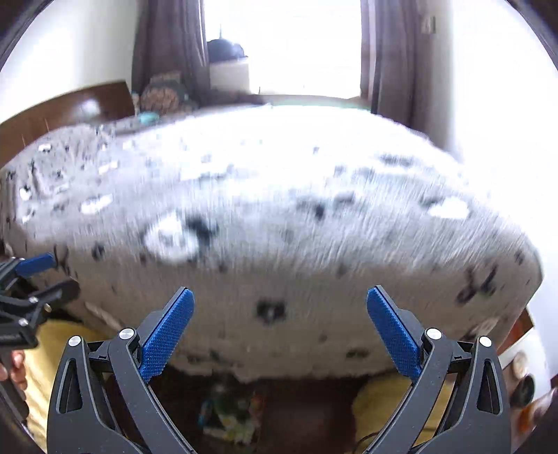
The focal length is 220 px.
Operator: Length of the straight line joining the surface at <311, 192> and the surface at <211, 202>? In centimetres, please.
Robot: 13 centimetres.
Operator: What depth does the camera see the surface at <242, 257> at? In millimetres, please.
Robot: 201 millimetres.
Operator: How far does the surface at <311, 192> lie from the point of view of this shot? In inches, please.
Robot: 11 inches.
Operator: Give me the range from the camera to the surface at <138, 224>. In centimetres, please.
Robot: 24 centimetres.
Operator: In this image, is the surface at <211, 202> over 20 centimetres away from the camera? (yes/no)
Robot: Yes.
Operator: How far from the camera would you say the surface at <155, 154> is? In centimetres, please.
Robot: 54 centimetres.
